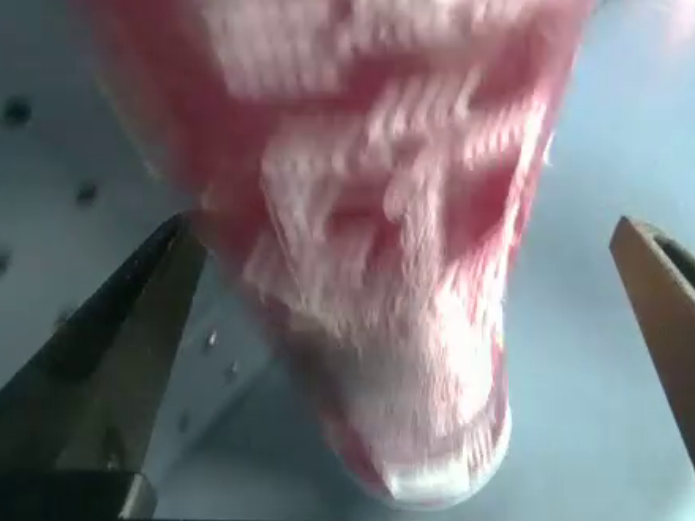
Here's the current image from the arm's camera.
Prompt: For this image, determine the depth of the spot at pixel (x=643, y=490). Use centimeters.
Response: 16.6 centimeters

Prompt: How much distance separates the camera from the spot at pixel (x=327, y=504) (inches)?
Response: 7.2 inches

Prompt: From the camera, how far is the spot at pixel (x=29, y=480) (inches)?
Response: 2.5 inches

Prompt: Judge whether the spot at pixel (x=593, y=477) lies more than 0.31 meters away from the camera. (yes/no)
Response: no

